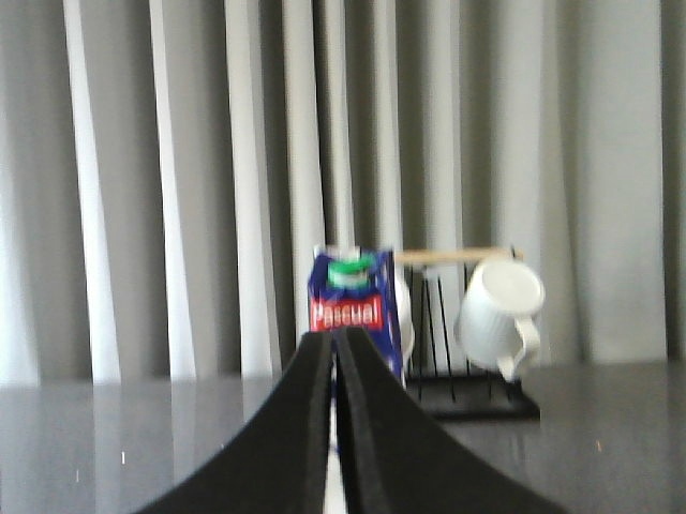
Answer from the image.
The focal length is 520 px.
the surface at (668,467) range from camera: 46.2 centimeters
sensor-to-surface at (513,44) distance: 75.8 centimeters
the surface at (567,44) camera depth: 78.2 centimeters
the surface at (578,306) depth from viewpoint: 82.1 centimeters
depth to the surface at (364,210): 77.4 centimeters
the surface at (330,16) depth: 72.8 centimeters
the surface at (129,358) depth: 78.1 centimeters
